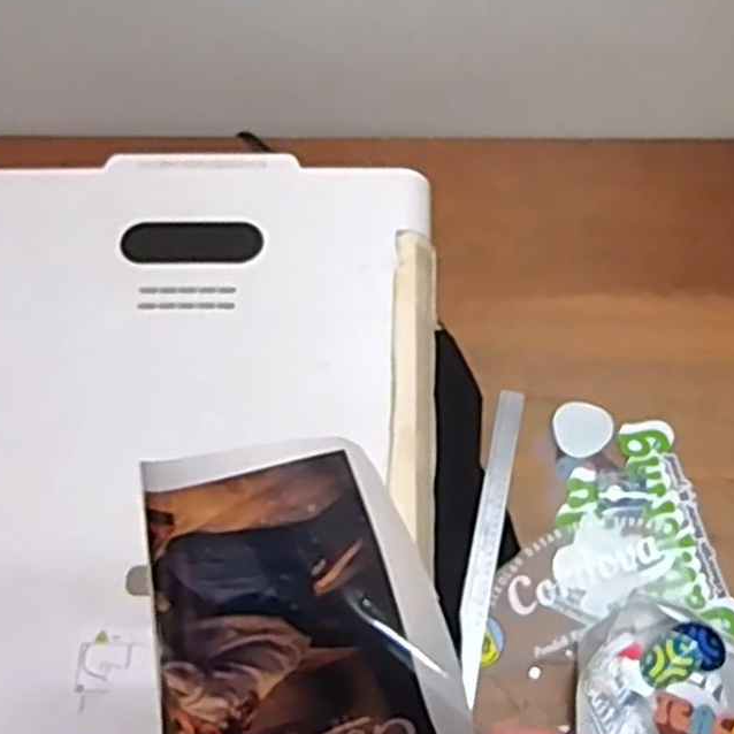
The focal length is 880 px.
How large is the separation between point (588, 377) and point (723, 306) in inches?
7.13

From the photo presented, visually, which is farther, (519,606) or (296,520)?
(519,606)

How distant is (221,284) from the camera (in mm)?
788

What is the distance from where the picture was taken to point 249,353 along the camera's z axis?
29.52 inches

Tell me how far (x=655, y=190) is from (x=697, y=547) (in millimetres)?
434

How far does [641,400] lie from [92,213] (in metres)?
0.554

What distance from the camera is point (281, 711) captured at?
274 millimetres

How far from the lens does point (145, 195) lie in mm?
837

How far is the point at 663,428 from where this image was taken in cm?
87.8

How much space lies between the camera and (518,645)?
2.574 feet

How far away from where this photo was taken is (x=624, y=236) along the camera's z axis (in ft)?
3.303

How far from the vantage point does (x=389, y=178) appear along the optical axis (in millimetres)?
834

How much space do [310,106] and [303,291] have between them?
387 mm

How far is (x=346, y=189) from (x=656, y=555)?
1.468 feet

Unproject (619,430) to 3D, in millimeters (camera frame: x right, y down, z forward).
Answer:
(257, 65, 876)

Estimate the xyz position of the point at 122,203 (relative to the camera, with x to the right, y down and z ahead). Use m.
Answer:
(-0.214, -0.140, 0.832)

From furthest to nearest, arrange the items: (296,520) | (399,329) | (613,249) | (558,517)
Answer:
(613,249) → (558,517) → (399,329) → (296,520)

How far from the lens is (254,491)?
0.259 m

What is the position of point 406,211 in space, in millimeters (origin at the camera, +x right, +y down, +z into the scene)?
(38, -135, 817)

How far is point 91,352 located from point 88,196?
6.30 inches

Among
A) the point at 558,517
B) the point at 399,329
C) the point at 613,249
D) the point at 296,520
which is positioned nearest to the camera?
the point at 296,520

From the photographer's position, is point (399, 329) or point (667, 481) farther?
point (667, 481)

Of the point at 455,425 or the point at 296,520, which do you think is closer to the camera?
the point at 296,520
